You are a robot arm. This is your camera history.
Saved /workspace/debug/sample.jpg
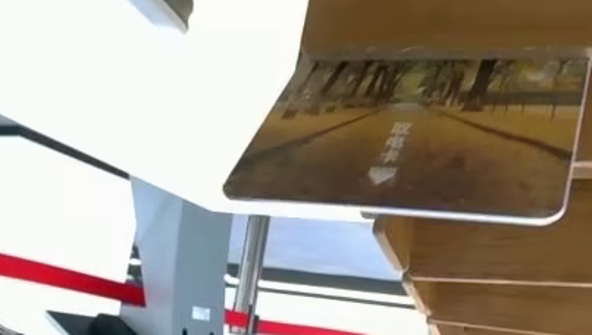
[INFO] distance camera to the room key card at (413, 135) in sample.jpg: 3.9 in.
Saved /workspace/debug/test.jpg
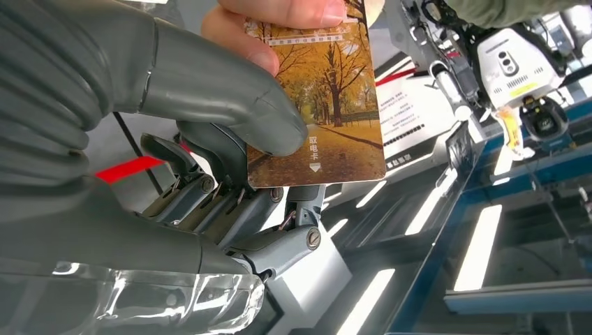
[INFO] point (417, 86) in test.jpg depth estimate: 235.9 in.
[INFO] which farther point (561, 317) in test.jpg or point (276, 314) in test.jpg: Point (276, 314) in test.jpg.
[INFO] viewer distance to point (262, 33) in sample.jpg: 11.9 in.
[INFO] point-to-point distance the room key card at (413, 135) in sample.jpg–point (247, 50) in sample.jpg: 9.2 in.
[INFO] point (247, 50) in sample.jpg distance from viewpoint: 12.7 in.
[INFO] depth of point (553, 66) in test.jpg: 55.0 in.
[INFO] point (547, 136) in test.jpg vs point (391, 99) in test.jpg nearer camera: Point (547, 136) in test.jpg.
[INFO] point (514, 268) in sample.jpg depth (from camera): 6.4 in.
